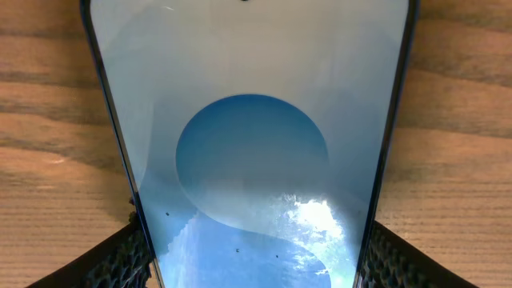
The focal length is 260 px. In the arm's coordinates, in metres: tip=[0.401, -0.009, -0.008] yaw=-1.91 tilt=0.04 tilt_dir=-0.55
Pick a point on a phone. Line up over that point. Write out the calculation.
Phone: pixel (251, 84)
Where the gripper would land: (255, 236)
Offset right in the image ≈ -0.002 m
Offset up in the image ≈ 0.057 m
Image right, in the arm's axes = (cos(yaw), sin(yaw)) = (cos(-1.91), sin(-1.91)) = (-0.333, -0.943)
Image up, in the arm's axes = (-sin(yaw), cos(yaw)) = (0.943, -0.333)
Move = offset right × image right + offset up × image up = -0.002 × (-0.333, -0.943) + 0.057 × (0.943, -0.333) = (0.054, -0.017) m
Goal = tip + move = (0.401, -0.009) + (0.054, -0.017) = (0.455, -0.026) m
Length of the move = √(0.054² + (-0.017)²) = 0.057 m
Lined up to begin with (within 0.02 m)? 0.057 ≥ 0.02, so no
